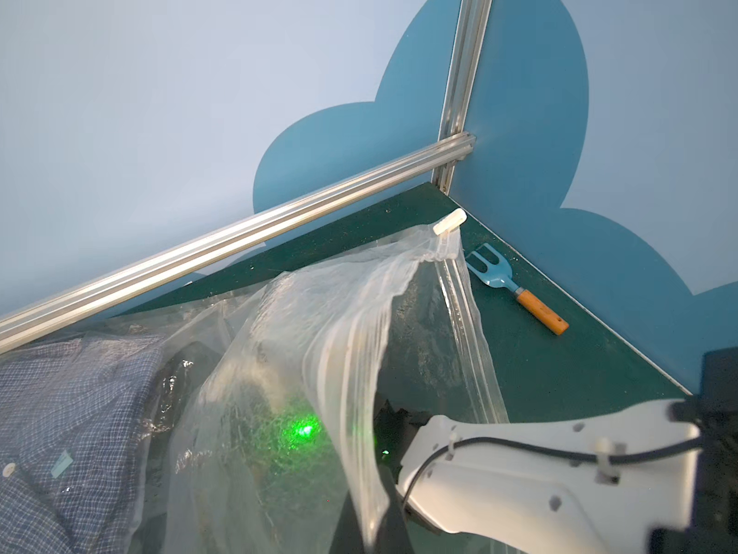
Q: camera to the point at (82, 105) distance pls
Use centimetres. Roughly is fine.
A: 32 centimetres
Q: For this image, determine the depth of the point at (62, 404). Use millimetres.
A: 340 millimetres
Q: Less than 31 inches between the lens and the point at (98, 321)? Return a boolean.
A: true
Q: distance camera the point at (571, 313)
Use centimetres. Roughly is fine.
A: 48 centimetres
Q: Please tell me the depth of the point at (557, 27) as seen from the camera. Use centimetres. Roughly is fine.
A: 40 centimetres
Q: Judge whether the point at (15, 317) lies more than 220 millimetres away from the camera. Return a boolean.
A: true
